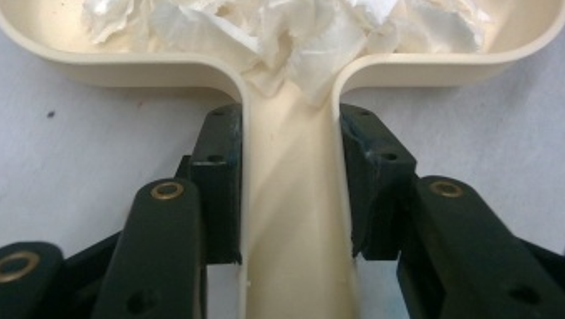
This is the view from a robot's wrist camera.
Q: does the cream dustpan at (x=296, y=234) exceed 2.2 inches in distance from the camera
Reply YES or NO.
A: YES
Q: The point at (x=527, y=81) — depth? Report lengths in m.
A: About 0.139 meters.
